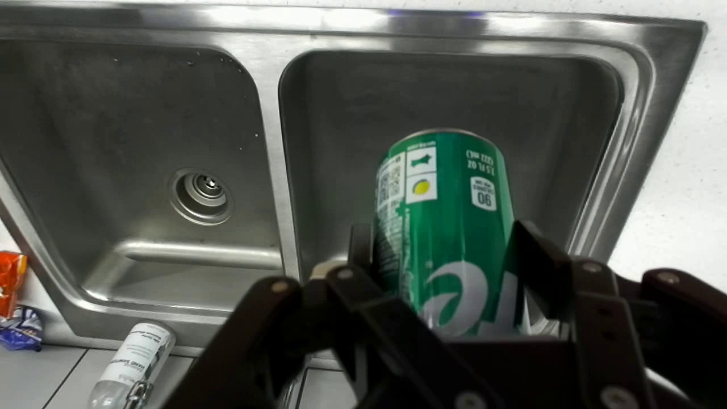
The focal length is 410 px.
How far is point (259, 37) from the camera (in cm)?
41.6
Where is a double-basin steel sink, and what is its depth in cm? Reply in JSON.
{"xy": [271, 142], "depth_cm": 48.2}
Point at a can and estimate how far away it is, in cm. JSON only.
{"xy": [455, 222], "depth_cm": 14.0}
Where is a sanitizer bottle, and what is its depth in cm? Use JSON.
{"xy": [134, 355], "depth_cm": 63.5}
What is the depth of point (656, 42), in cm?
37.7
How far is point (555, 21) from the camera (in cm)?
37.7
